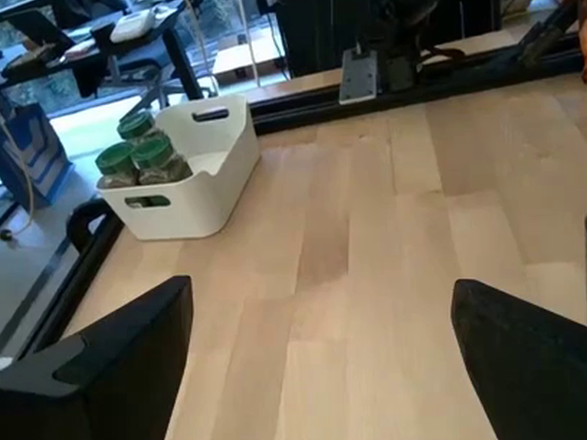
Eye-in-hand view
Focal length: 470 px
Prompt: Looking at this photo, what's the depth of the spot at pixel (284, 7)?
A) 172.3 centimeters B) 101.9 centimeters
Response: B)

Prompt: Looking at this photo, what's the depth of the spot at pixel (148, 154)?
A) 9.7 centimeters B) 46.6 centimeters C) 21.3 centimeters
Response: B)

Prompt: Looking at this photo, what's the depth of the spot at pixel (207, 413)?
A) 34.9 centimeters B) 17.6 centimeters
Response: A)

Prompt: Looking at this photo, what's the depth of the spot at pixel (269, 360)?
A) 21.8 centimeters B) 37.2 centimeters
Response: B)

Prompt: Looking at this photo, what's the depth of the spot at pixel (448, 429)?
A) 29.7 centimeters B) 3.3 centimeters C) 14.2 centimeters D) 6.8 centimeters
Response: A)

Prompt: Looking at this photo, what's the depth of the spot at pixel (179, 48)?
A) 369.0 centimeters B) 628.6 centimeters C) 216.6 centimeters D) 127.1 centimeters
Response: C)

